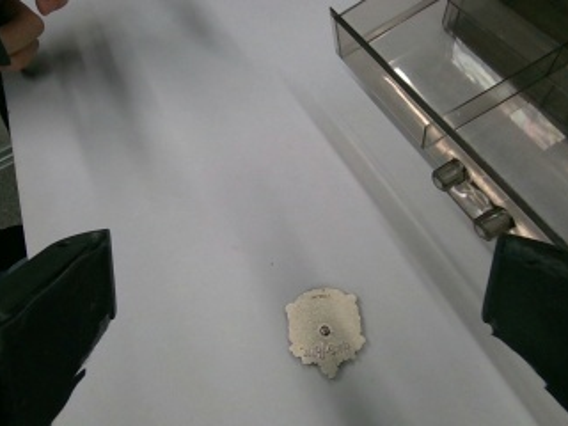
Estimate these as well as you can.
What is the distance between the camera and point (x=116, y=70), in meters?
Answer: It's 0.285 m away.
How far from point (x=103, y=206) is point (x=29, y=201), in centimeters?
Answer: I'd say 5.8 cm.
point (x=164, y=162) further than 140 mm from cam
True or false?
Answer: true
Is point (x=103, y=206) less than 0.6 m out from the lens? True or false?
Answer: true
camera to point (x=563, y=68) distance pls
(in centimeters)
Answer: Approximately 19.2 cm.
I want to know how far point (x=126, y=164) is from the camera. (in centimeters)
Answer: Point (x=126, y=164) sits about 24.5 cm away.
